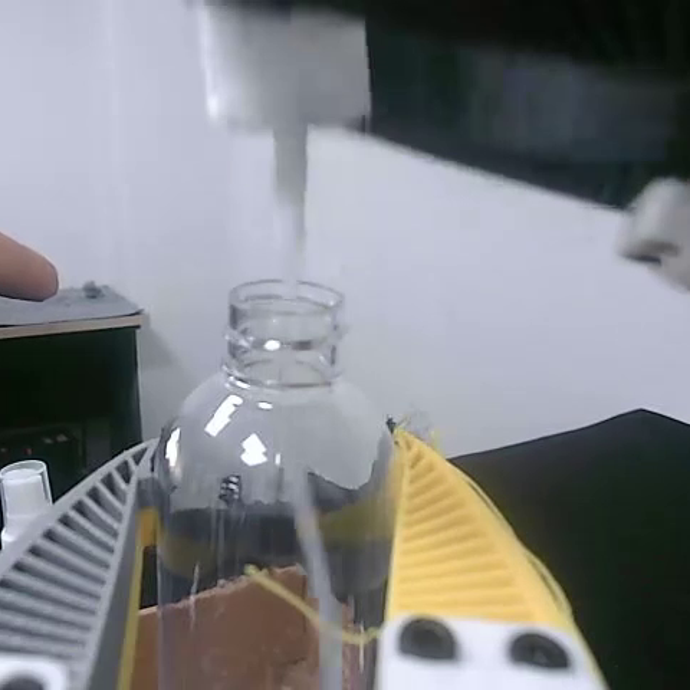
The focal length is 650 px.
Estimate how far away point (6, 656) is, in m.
0.079
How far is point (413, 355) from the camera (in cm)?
104.8
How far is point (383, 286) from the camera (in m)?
1.083
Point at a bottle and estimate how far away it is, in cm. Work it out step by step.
Pixel: (275, 459)
Opposite edges: (157, 485), (394, 485)
Size in the image = 394 - 157 = 237 px
Real size ~ 4.3 cm
Depth = focal length * real size / size in the image = 650 * 4.3 / 237 = 11.8 cm
